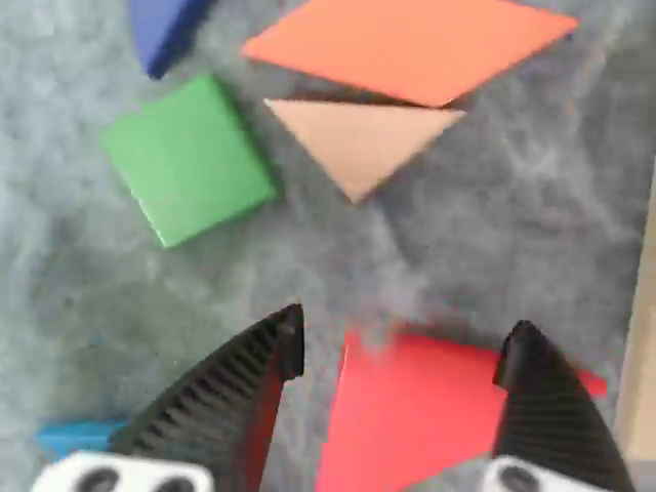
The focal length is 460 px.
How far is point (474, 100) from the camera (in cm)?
11.4
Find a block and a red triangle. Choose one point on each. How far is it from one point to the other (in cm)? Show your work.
Block: pixel (186, 156), depth: about 11.8 cm
Red triangle: pixel (417, 405), depth: about 13.4 cm
Difference across the image: about 9.2 cm
Depth difference = 13.4 - 11.8 = 1.6 cm
Distance = sqrt(difference across the image^2 + depth difference^2) = sqrt(9.2^2 + 1.6^2) = 9.3 cm
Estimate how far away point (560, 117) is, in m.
0.112
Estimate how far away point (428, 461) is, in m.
0.138
